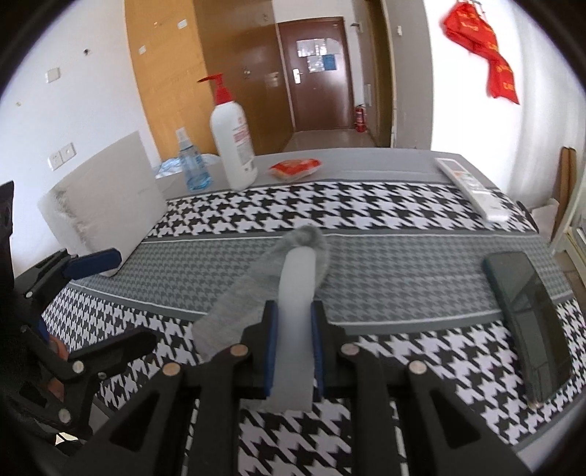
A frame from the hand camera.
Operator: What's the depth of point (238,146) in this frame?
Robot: Roughly 0.310 m
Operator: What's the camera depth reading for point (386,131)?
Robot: Roughly 2.247 m
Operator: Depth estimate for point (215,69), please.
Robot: Roughly 1.031 m
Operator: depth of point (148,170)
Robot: Roughly 0.296 m
